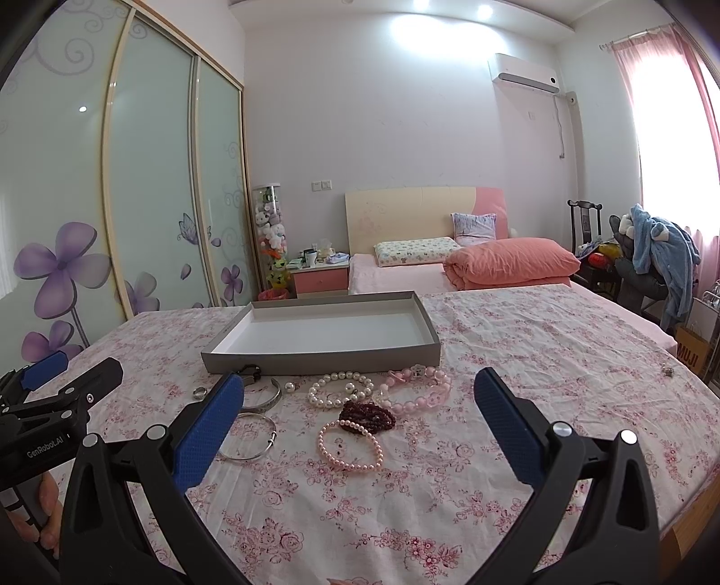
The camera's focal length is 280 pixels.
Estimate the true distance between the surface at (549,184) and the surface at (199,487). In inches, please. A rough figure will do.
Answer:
129 in.
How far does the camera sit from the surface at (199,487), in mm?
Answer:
170 mm.
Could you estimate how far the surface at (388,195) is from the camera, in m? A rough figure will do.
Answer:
2.28 m.
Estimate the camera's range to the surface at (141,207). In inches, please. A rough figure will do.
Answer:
39 in.
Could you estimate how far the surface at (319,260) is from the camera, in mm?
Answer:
2292 mm.
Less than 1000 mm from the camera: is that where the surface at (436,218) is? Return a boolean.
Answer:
False
